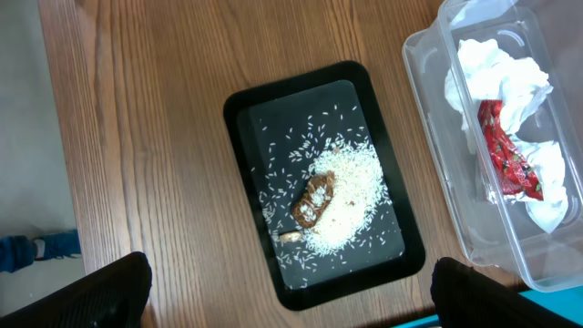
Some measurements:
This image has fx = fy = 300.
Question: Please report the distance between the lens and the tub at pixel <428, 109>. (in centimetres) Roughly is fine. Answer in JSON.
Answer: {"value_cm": 40}

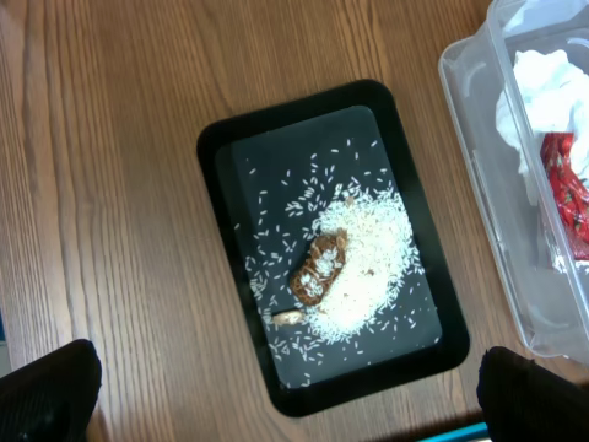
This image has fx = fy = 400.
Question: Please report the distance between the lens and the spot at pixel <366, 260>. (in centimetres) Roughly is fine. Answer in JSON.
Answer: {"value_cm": 39}

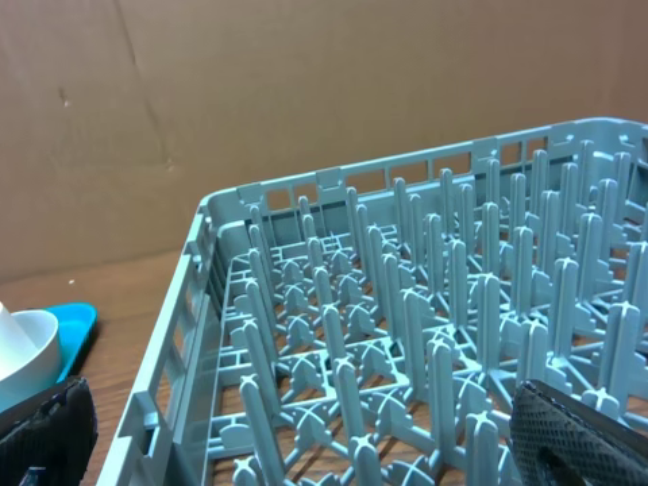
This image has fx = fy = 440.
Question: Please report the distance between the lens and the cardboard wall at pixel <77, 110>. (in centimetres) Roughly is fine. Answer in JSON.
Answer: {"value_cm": 53}

